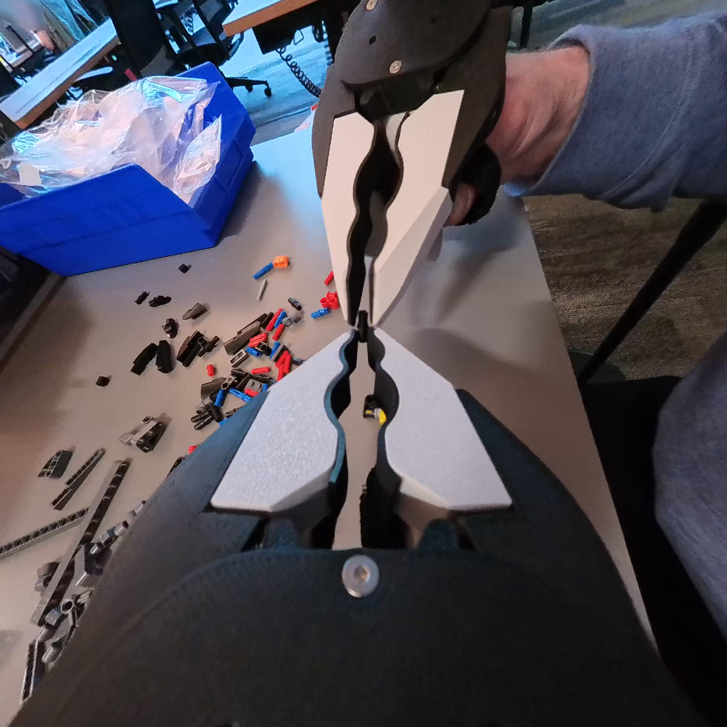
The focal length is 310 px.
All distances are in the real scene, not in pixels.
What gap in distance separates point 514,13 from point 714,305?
89.59 inches

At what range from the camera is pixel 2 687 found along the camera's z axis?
0.186 m

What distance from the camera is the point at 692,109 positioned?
0.559ft

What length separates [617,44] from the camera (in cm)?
16.4

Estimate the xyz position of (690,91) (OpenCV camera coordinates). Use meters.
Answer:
(0.179, -0.149, 0.167)

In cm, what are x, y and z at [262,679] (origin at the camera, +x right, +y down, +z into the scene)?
(-1.3, 4.1, 3.9)

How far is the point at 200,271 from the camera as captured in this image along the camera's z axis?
13.50 inches

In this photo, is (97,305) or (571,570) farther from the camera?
(97,305)

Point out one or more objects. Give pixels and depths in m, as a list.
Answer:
- grey table (472, 314): 0.219 m
- blue bin (118, 220): 0.325 m

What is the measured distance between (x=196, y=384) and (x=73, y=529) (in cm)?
13.3

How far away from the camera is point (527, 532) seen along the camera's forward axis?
0.193 ft

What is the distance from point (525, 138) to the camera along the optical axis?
173mm

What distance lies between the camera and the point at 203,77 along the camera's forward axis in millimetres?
373

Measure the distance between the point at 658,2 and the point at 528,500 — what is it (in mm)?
3031

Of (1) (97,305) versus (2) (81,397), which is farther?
(1) (97,305)

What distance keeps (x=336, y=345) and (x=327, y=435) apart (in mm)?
46

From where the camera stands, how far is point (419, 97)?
0.142 m

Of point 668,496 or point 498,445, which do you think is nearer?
point 498,445
